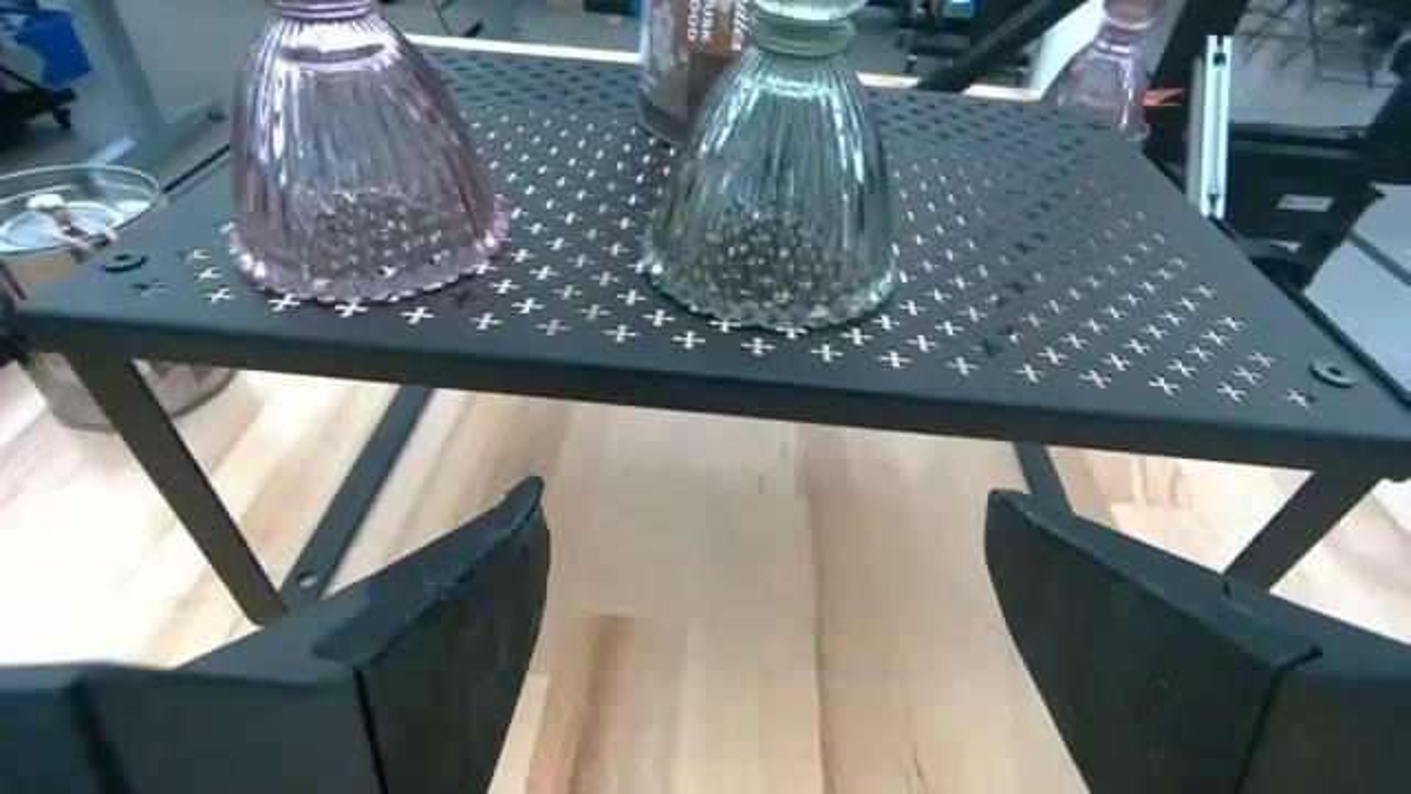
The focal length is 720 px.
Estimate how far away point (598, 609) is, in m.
0.27
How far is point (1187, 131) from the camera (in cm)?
60.1
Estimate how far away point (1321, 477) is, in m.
0.17
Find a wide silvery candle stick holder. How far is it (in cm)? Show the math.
Location: (766, 245)
Endpoints: (675, 170), (884, 159)
Span in pixels = sqrt((884 - 675)^2 + (170 - 159)^2) = 209 px
Physical span: about 5.0 cm
Distance = focal length * physical span / span in pixels = 720 * 5.0 / 209 = 17.2 cm
